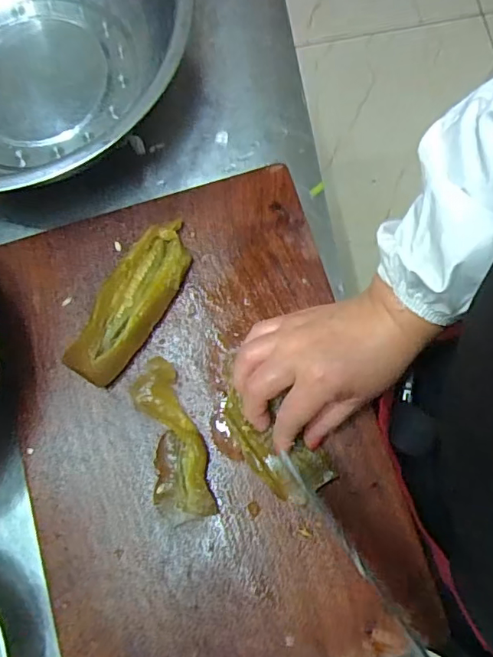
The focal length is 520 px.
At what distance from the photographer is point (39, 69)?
522 millimetres

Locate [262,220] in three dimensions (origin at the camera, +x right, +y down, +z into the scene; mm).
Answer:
(14, -92, 445)

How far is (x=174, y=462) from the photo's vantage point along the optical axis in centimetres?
40.3

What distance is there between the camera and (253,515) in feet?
1.297

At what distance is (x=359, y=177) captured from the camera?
1.377 metres

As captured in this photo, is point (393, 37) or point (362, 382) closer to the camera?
point (362, 382)

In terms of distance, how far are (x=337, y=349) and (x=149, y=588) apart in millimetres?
226

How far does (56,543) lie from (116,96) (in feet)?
1.351

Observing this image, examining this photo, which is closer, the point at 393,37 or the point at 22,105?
the point at 22,105

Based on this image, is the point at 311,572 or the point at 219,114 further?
the point at 219,114

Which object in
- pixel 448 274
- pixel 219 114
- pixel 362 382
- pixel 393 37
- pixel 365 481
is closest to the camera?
pixel 448 274

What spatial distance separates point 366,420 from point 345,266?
0.993 m

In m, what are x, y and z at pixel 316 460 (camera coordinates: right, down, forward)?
(0.054, 0.101, 0.399)

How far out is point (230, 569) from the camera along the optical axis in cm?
38.9

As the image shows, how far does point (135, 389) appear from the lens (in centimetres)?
41.8

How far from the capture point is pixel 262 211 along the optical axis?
0.447 m

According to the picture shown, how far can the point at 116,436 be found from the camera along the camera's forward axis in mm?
413

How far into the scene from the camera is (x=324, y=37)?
4.619 feet

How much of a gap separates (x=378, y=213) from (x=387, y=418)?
1.086 meters

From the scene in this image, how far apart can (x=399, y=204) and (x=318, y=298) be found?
1.052 meters

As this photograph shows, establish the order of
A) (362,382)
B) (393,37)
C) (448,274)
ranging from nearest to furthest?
(448,274), (362,382), (393,37)

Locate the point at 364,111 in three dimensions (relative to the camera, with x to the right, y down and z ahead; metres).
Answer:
(0.314, -0.580, 1.390)

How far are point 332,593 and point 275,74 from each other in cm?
46.4
